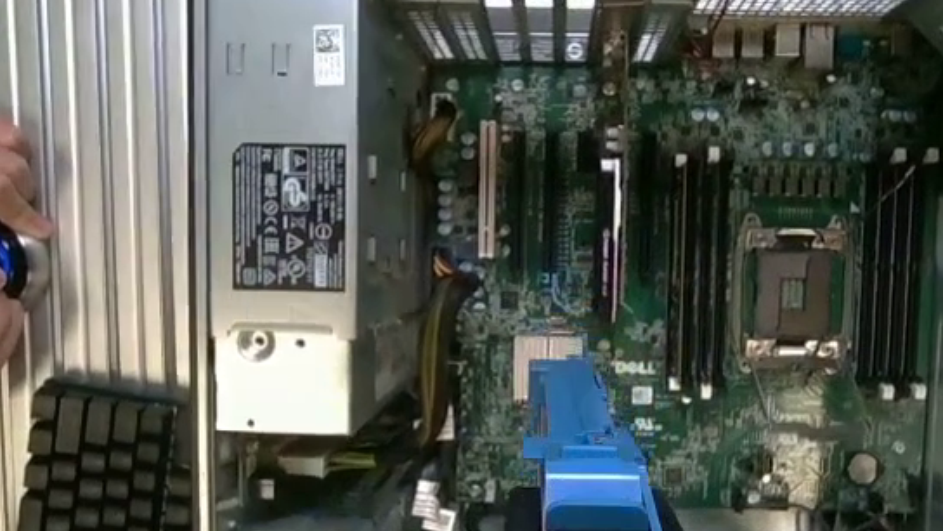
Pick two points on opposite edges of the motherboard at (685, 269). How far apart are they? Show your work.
Actual size ~ 29.0 cm
Edges: (685, 61), (685, 505)
Apparent size = 505 - 61 = 444 px
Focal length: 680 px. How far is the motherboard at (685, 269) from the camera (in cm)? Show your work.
Distance from the camera = focal length * actual size / apparent size = 680 * 29.0 / 444 = 44.4 cm
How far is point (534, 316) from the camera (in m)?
0.448
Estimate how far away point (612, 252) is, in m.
0.373
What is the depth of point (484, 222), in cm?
43.1
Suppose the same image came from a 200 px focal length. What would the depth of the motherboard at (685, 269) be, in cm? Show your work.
Distance from the camera = focal length * actual size / apparent size = 200 * 29.0 / 444 = 13.1 cm
